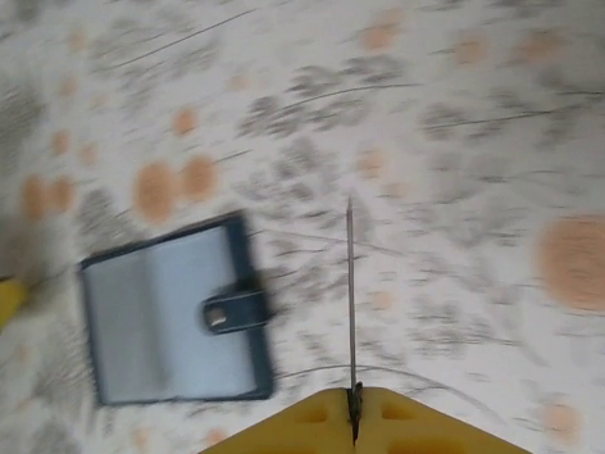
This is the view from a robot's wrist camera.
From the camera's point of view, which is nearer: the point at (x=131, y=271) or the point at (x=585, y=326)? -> That's the point at (x=585, y=326).
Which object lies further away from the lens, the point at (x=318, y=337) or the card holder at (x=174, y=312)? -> My answer is the card holder at (x=174, y=312).
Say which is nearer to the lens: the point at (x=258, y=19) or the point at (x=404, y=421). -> The point at (x=404, y=421) is in front.
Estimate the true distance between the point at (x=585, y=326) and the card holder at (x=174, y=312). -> It comes to 9.2 in.
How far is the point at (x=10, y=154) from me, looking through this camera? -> It's about 17.4 in away.
